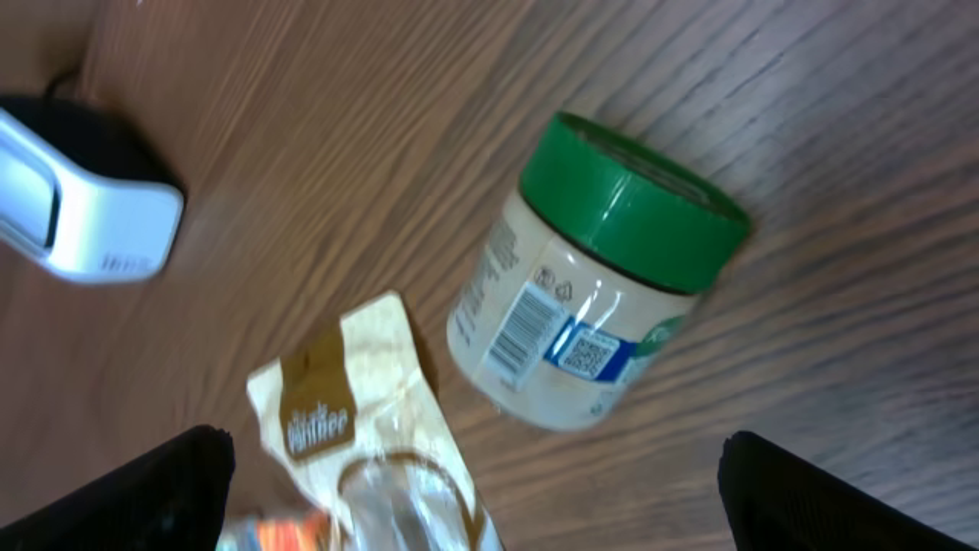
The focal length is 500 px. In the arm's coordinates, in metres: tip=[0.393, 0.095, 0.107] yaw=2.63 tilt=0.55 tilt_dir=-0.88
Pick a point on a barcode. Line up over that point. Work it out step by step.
Barcode: at (536, 319)
Going straight down, the gripper lands at: (581, 358)
Offset right in the picture ≈ -0.013 m
Offset up in the picture ≈ 0.011 m
Picture right, in the arm's axes = (cos(yaw), sin(yaw)) = (cos(2.63), sin(2.63)) = (-0.872, 0.490)
Picture up, in the arm's axes = (-sin(yaw), cos(yaw)) = (-0.490, -0.872)
Move = offset right × picture right + offset up × picture up = -0.013 × (-0.872, 0.490) + 0.011 × (-0.490, -0.872) = (0.006, -0.016) m
Target = tip + move = (0.393, 0.095) + (0.006, -0.016) = (0.399, 0.079) m
Distance to move = √(0.006² + (-0.016)²) = 0.017 m
Lined up to begin with (within 0.02 m)? 0.017 < 0.02, so yes
